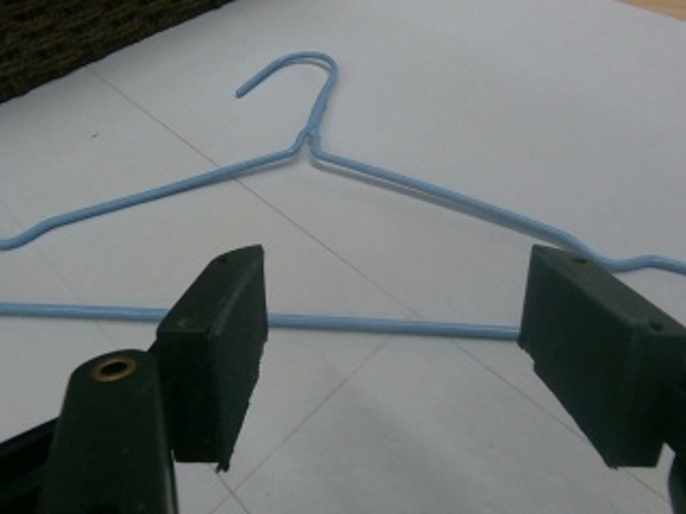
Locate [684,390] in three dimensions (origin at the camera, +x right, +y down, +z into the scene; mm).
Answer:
(50, 20, 67)

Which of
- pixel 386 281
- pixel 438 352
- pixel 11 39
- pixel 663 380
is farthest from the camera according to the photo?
pixel 11 39

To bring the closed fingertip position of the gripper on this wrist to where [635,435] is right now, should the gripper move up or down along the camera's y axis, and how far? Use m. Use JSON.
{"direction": "down", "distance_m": 0.021}

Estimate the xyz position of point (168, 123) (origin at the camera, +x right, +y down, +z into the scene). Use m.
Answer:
(-0.102, -0.079, 0.274)

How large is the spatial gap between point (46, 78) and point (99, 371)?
1.032ft

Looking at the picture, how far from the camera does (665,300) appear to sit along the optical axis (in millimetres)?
184

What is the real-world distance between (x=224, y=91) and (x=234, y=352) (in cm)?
25.0

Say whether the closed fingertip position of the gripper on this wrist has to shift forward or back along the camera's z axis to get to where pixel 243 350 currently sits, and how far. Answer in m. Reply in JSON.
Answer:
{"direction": "back", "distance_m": 0.029}

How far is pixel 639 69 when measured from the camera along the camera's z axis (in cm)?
27.8

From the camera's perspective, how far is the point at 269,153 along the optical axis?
0.25m

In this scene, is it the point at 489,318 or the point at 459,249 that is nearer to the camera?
the point at 489,318

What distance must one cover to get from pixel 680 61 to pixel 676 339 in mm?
298

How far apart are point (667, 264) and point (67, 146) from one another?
1.017 feet

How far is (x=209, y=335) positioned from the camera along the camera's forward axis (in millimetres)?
69

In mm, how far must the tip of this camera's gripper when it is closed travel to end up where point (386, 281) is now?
86

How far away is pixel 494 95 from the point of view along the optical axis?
0.891 ft

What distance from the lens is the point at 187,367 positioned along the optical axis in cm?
7.0

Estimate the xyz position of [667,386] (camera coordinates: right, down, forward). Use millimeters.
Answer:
(49, 19, 68)

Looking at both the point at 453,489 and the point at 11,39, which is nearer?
the point at 453,489

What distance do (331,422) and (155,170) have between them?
16.6 cm

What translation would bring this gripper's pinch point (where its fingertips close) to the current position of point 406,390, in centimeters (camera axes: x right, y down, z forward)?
(1.2, 4.2, 5.6)

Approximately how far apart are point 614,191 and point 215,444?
8.61 inches

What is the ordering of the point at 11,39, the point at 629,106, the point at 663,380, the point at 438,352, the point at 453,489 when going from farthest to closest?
the point at 11,39
the point at 629,106
the point at 438,352
the point at 453,489
the point at 663,380

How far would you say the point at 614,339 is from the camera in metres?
0.07

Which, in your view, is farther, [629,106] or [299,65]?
[299,65]

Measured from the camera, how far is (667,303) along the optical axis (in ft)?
0.60

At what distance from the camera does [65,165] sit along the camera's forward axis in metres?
0.26
